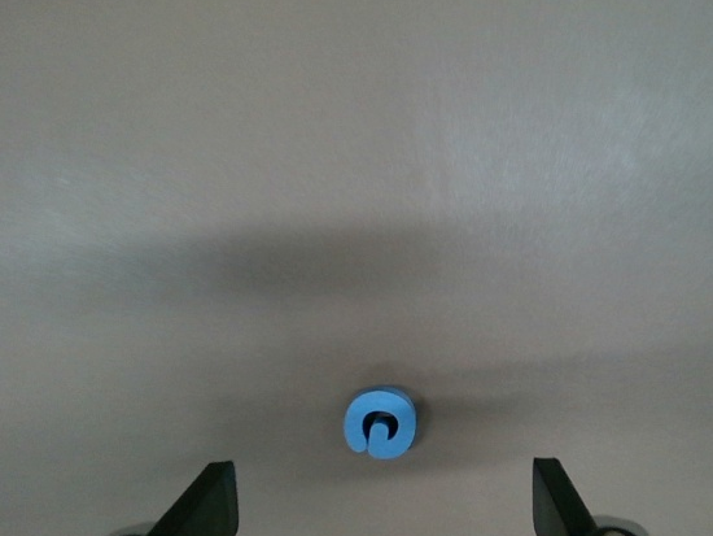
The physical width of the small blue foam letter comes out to 0.031m.
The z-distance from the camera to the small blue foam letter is 0.215m.
